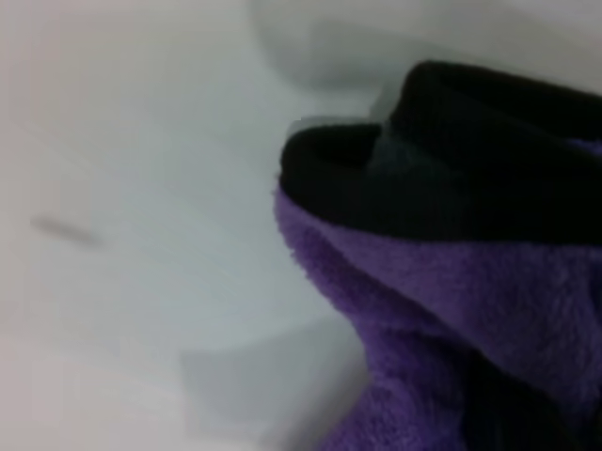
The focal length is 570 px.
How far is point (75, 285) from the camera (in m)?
0.131
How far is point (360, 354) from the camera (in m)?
0.139
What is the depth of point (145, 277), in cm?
13.3
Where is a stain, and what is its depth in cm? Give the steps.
Pixel: (57, 229)
Edges: (31, 220), (102, 244)
Apparent size = sqrt((102 - 31)^2 + (244 - 220)^2) = 75 px
Real size ≈ 1.6 cm
Distance = focal length * real size / apparent size = 570 * 1.6 / 75 = 12.2 cm
